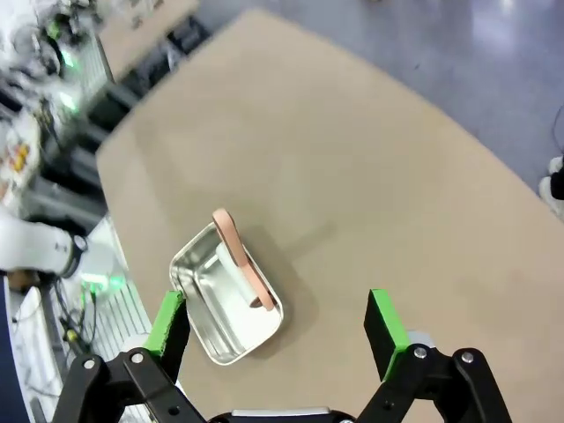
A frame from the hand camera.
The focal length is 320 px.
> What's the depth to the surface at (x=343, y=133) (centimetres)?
about 48.8 centimetres
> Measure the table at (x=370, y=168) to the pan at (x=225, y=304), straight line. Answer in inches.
about 11.7 inches
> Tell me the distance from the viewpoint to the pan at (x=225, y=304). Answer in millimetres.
about 469 millimetres
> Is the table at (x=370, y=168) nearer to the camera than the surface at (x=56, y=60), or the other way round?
the table at (x=370, y=168)
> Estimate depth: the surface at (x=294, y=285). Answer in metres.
about 0.438 metres
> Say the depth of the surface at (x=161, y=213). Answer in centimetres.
about 58.6 centimetres
